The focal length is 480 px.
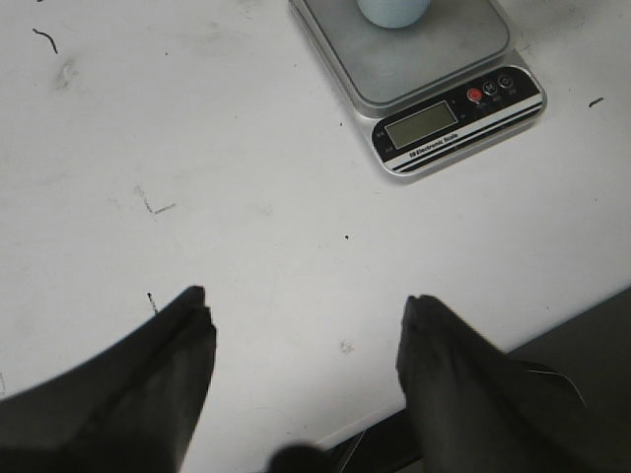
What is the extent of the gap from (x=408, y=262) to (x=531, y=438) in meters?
0.297

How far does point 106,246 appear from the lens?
1.204 feet

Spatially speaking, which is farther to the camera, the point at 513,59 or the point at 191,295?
the point at 513,59

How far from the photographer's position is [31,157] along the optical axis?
389mm

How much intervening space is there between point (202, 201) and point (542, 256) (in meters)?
0.262

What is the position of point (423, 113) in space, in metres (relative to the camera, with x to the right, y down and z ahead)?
(0.083, -0.078, 0.377)

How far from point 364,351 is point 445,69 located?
22.1 centimetres

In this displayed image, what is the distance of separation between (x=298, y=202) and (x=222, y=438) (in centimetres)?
17.4

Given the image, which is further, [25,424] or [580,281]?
[580,281]

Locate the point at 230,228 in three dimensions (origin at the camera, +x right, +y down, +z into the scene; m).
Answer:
(-0.066, 0.010, 0.372)

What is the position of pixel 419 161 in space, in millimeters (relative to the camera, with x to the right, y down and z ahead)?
(79, -41, 369)

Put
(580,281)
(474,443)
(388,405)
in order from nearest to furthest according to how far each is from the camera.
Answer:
(474,443) < (388,405) < (580,281)

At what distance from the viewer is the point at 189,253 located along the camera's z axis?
1.199 feet

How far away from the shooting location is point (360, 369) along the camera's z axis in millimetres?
339

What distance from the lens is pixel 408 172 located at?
0.367 metres

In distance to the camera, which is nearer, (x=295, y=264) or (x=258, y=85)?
(x=295, y=264)

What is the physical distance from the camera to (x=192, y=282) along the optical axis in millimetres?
359

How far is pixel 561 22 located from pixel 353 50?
0.652 ft

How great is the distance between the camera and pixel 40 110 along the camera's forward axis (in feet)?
1.320

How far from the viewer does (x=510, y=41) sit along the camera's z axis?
1.252ft

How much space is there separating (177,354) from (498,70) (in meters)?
0.370

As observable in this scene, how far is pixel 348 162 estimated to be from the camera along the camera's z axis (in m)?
0.389

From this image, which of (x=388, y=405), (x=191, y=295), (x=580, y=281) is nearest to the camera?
(x=191, y=295)
